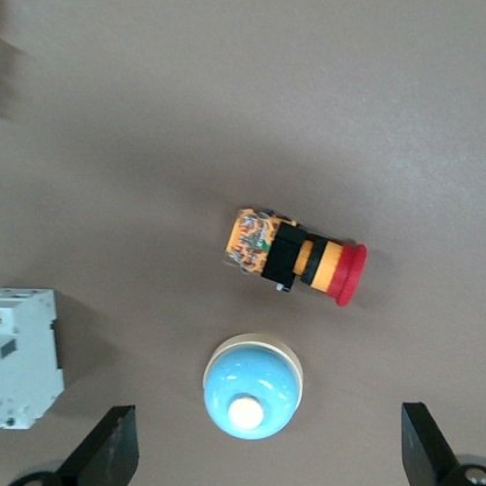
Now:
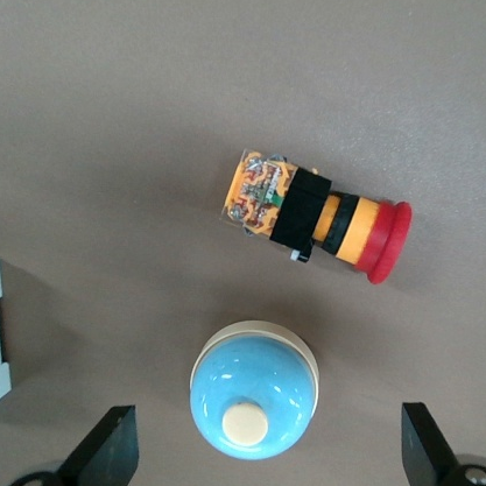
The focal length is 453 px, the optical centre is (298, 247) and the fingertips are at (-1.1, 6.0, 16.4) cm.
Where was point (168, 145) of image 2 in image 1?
[182, 201]
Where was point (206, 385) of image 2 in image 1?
[216, 384]
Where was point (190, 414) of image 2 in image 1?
[204, 406]
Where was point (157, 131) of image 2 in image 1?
[174, 191]
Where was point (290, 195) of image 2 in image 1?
[275, 243]
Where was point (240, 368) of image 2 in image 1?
[241, 371]
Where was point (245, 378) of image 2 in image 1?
[245, 378]
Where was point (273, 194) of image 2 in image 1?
[262, 242]
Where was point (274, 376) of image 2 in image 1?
[267, 376]
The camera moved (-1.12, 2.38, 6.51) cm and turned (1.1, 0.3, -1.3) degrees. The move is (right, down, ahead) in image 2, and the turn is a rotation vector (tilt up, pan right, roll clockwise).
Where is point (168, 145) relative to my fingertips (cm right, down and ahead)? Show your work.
Same point in image 1: (182, 201)
Lens distortion: small
Without the rotation = (182, 201) rotated by (-1.1, -0.3, 1.3) degrees = (181, 207)
Shift in y = 207 - 145 = 62 px
Pixels from centre = 207 - 247 = -40 px
Depth = (focal length × move down - pixels from centre × move ahead) / shift = (453 × 2.38 - (-40) × 6.51) / 62 = (1078.14 - (-260.4)) / 62 = 1338.54 / 62 = 21.6 cm
Right of the camera = (x - centre x) × depth / focal length = (168 - 298) × 21.6 / 453 = -6.2 cm
Down from the camera = (y - centre y) × depth / focal length = (145 - 247) × 21.6 / 453 = -4.9 cm
From the fingertips = (right, down, depth) - fingertips = (-6.2, -4.9, 21.6) - (-1.1, 6.0, 16.4) = (-5.1, -10.9, 5.2) cm
Between the fingers? no
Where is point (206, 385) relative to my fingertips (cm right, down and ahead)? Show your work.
Same point in image 1: (216, 384)
Lens distortion: small
Without the rotation = (216, 384) rotated by (-1.1, -0.3, 1.3) degrees = (210, 392)
Shift in y = 392 - 385 = 7 px, too small to triangulate
Estimated depth ≈ 20.1 cm
Right of the camera = (x - centre x) × depth / focal length = (206 - 298) × 20.1 / 453 = -4.1 cm
Down from the camera = (y - centre y) × depth / focal length = (385 - 247) × 20.1 / 453 = 6.1 cm
From the fingertips = (right, down, depth) - fingertips = (-4.1, 6.1, 20.1) - (-1.1, 6.0, 16.4) = (-3.0, 0.1, 3.7) cm
Between the fingers? no
